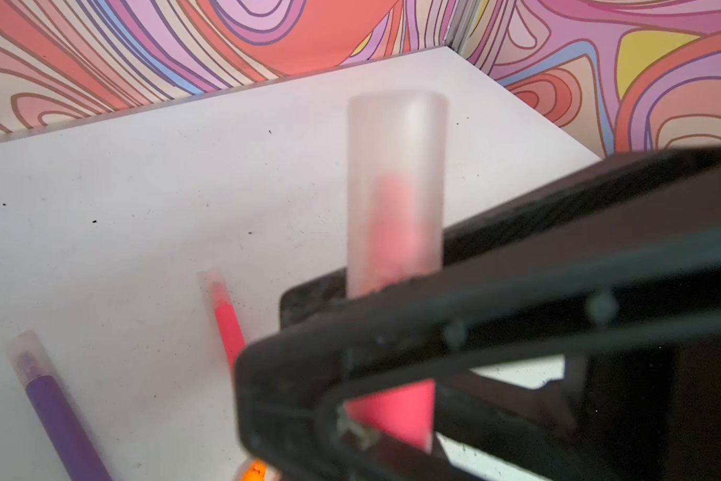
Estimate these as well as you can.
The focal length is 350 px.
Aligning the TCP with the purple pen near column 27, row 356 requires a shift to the left.
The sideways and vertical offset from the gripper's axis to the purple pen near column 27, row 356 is 243 millimetres to the left and 101 millimetres down.
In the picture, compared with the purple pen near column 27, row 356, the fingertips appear lower.
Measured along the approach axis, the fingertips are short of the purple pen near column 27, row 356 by 130 millimetres.
